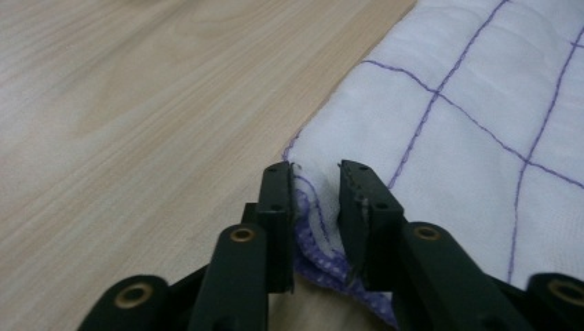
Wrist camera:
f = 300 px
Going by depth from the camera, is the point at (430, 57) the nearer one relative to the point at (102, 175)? no
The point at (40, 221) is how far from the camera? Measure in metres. Close to 0.106 metres.
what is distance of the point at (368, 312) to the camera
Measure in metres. It's roughly 0.097 metres from the lens.
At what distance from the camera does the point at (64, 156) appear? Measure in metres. Roughly 0.120 metres.
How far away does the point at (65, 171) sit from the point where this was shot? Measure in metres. It's about 0.117 metres away.
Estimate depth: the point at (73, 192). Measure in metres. It's 0.112 metres away.
